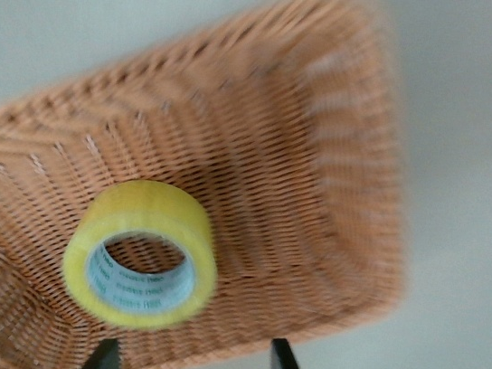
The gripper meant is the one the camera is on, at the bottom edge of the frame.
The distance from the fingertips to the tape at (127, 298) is 0.141 meters.
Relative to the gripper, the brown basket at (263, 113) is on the right.
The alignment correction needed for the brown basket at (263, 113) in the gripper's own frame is 0.044 meters to the right and 0.132 meters up.
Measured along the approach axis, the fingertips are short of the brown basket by 0.105 meters.
